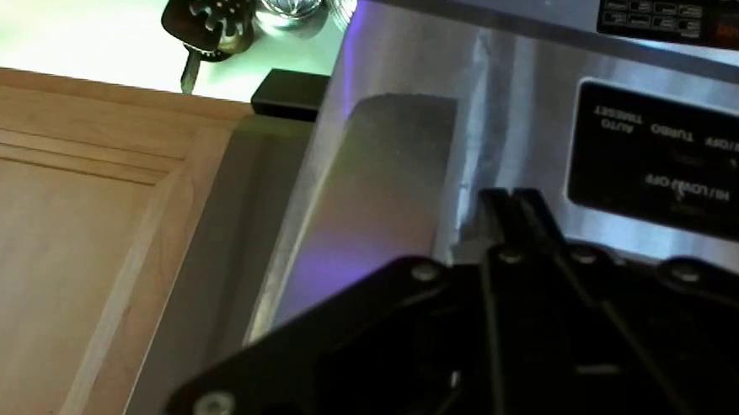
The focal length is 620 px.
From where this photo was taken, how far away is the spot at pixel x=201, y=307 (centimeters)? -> 31.0 centimeters
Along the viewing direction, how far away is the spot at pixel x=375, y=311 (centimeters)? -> 10.6 centimeters
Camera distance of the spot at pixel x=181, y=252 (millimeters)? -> 419 millimeters
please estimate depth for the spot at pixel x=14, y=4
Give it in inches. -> 39.8 inches
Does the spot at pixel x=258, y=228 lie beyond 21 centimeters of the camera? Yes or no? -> Yes
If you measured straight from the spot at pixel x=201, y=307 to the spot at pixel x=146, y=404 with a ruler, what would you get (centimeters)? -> 4.9 centimeters
